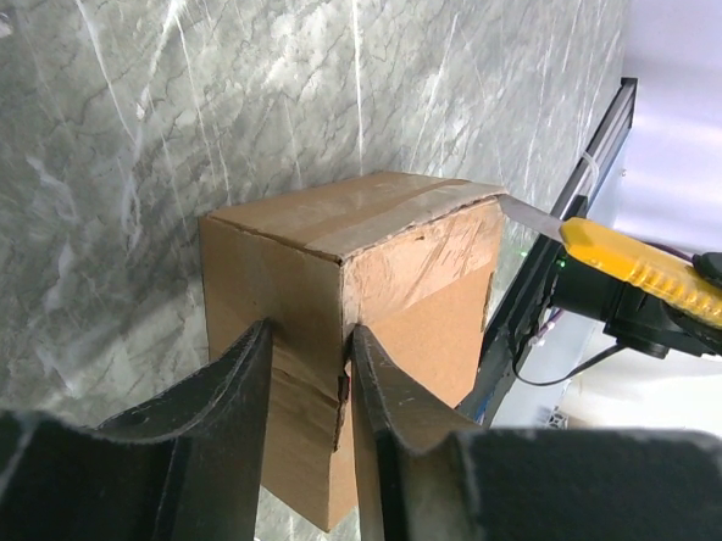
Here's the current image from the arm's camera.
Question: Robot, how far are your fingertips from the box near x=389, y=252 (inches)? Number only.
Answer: 1.4

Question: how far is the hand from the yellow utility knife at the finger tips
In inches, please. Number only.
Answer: 4.5

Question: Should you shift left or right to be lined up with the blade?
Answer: right

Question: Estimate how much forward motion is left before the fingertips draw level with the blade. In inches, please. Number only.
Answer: 2.4

